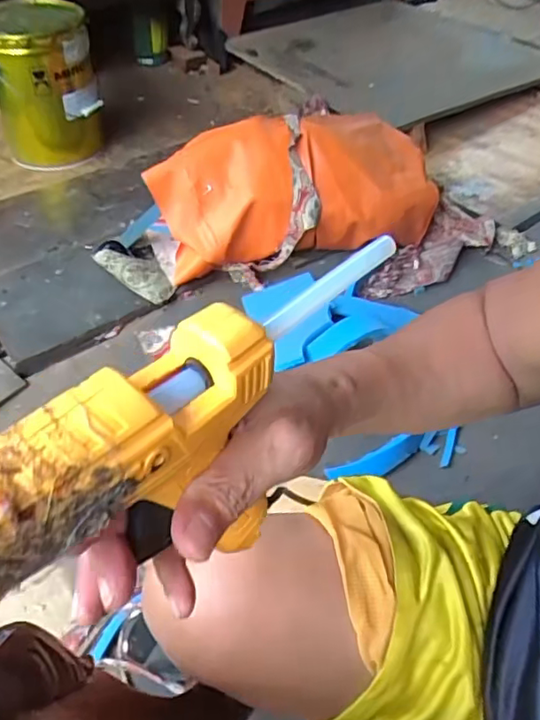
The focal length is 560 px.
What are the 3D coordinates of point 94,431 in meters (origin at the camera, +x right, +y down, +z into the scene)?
(-0.054, 0.022, 0.171)

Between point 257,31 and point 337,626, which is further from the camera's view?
point 257,31

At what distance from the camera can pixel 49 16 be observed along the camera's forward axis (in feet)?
4.850

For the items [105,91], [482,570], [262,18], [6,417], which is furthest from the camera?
[262,18]

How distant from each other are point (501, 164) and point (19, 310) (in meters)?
1.302

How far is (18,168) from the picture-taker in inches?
64.58

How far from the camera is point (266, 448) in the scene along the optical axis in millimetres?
232

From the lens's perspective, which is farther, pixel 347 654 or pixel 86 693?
pixel 347 654

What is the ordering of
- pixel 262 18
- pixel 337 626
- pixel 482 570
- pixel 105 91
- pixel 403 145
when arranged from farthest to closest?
pixel 262 18 → pixel 105 91 → pixel 403 145 → pixel 482 570 → pixel 337 626

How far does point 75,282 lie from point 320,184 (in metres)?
0.553

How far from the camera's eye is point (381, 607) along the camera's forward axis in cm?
36.5

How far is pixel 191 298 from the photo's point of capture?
3.880ft

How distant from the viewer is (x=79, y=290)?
1170 mm

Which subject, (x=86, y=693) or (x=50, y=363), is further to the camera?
(x=50, y=363)

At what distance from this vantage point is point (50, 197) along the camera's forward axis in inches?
57.20

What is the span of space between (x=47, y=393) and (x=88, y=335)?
0.444 feet

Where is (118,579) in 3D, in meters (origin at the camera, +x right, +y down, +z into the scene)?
(-0.059, 0.085, 0.216)

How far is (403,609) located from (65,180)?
1418mm

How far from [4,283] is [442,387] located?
1.109 metres

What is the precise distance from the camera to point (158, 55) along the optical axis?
7.099ft

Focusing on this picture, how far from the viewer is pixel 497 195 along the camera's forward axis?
1482 mm

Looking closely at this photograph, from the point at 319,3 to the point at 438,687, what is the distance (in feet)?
8.283

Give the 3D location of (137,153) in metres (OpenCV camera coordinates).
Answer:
(-0.374, -0.583, 1.580)
